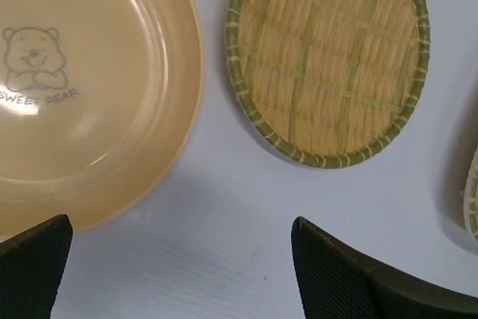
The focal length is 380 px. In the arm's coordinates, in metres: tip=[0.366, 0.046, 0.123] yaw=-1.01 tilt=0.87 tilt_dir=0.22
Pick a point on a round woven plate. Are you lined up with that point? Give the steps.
Round woven plate: at (328, 43)
Going straight down, the gripper lands at: (133, 197)
Error right in the image ≈ 0.151 m
Error up in the image ≈ 0.108 m
Image right, in the arm's axes = (cos(yaw), sin(yaw)) = (cos(-1.01), sin(-1.01)) = (0.532, -0.847)
Image up, in the arm's axes = (-sin(yaw), cos(yaw)) = (0.847, 0.532)
Move = error right × image right + error up × image up = 0.151 × (0.532, -0.847) + 0.108 × (0.847, 0.532) = (0.172, -0.070) m
New position = tip + move = (0.366, 0.046) + (0.172, -0.070) = (0.538, -0.024) m
Distance to move = √(0.172² + (-0.070)²) = 0.186 m
Lined up (within 0.02 m)? 0.186 ≥ 0.02, so no
